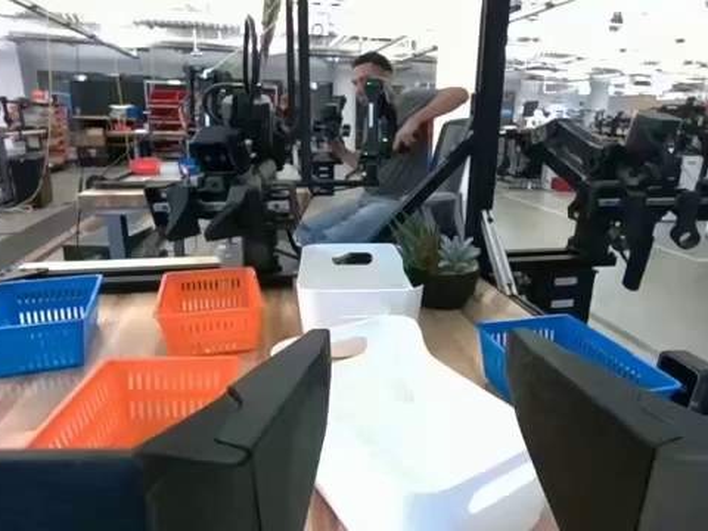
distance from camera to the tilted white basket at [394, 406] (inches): 17.3
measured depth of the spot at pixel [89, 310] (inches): 20.9
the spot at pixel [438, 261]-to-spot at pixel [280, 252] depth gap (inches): 5.9
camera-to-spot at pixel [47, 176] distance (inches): 150.7
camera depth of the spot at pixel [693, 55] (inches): 136.9
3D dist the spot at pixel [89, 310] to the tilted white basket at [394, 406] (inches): 13.6
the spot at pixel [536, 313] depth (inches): 25.6
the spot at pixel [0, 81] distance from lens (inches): 145.3
